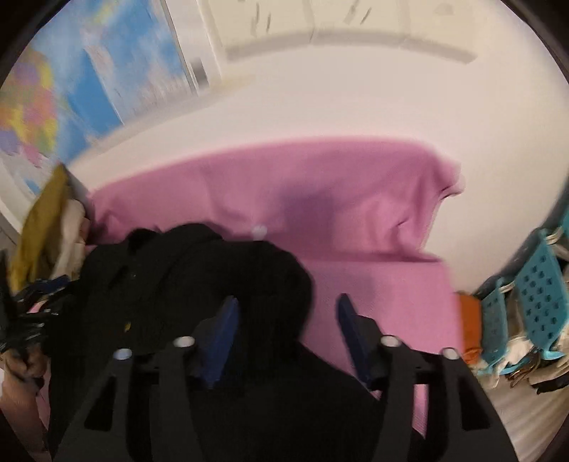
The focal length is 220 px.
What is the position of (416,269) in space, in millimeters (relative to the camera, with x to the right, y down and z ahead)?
(138, 28, 196)

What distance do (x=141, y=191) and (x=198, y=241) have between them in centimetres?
19.8

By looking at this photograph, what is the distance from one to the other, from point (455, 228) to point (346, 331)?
0.361 meters

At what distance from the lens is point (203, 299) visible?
174 mm

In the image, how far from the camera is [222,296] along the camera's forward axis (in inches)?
6.96

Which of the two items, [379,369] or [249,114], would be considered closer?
[379,369]

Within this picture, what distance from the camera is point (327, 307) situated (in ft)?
0.625

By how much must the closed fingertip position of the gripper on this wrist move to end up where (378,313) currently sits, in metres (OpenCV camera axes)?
(0.084, 0.028, 0.048)

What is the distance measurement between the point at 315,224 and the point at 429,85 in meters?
0.229

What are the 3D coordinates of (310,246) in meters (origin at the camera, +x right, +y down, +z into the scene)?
(0.036, 0.006, 0.285)

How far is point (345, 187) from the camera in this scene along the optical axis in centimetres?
25.8

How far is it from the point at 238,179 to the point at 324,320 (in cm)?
19.9

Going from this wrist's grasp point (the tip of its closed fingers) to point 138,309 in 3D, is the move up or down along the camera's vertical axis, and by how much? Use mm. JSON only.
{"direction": "down", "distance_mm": 29}

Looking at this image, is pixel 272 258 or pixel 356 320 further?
pixel 272 258

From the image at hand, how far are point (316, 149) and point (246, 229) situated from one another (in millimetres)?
143

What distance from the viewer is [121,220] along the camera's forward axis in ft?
1.183

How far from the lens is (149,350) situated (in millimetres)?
146

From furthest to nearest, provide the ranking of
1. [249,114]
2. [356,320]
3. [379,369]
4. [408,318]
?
1. [249,114]
2. [408,318]
3. [356,320]
4. [379,369]

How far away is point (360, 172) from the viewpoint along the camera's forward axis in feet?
0.799

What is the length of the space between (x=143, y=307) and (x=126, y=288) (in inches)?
1.57

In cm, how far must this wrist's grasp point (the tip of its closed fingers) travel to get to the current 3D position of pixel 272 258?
6.8

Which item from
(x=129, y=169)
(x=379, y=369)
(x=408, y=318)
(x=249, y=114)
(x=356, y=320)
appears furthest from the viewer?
(x=129, y=169)

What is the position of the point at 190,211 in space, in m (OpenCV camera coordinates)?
(-0.141, -0.046, 0.310)

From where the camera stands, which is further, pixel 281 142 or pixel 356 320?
pixel 281 142

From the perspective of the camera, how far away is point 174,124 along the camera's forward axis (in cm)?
23.4

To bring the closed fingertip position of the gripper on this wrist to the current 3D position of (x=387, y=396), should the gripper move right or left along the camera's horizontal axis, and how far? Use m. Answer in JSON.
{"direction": "right", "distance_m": 0.030}

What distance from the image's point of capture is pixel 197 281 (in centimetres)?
18.2
